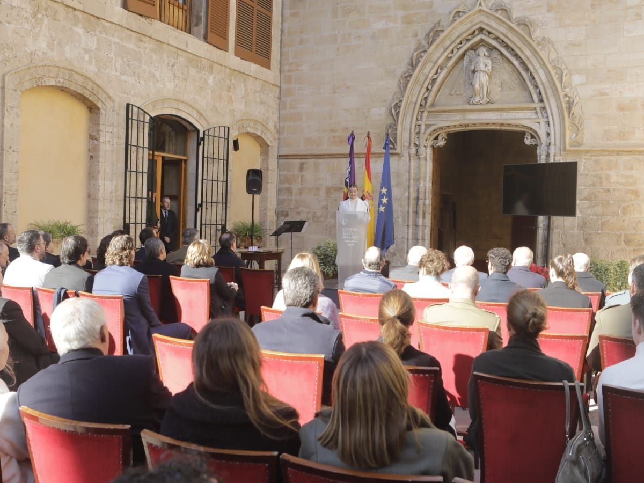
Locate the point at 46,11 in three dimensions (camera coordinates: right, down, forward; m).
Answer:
(-3.35, -2.80, 8.33)

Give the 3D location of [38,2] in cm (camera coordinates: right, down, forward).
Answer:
(-341, -287, 823)

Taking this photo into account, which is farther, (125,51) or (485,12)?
(485,12)

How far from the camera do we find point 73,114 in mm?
9105

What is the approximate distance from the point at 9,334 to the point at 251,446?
2038 millimetres

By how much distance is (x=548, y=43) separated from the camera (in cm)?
1109

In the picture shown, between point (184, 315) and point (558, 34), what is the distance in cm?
842

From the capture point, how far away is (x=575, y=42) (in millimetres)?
10956

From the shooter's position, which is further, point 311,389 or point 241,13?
point 241,13

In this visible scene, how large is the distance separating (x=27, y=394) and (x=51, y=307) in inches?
92.1

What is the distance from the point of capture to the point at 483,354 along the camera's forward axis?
9.65ft

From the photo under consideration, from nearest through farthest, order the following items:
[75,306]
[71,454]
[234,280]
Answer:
[71,454] → [75,306] → [234,280]

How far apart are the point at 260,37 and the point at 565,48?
17.2 feet

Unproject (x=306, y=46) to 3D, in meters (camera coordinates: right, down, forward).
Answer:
(-0.30, -3.65, 12.92)

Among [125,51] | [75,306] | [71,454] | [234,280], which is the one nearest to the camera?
[71,454]

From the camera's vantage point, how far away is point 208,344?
81.0 inches

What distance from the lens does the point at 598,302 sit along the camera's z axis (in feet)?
17.9

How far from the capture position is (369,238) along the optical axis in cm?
1102

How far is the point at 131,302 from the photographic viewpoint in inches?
179

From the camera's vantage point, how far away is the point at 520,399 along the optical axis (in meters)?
2.56

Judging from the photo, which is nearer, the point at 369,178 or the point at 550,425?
the point at 550,425

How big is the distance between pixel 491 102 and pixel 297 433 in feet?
34.1

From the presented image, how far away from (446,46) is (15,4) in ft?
22.4
